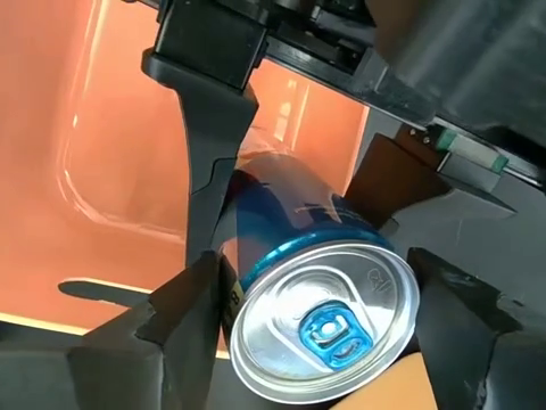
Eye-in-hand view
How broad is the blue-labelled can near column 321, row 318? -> From the image, the width of the blue-labelled can near column 321, row 318 is estimated at 2.5 inches.
